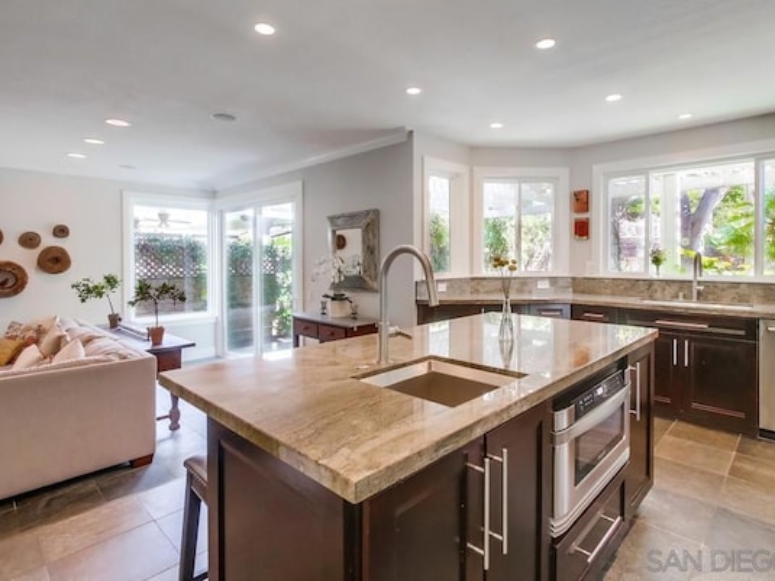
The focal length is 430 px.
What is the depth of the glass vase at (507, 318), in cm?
215.0
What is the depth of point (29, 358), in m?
3.310
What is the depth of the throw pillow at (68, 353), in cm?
301.6
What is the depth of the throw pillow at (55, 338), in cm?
354.9
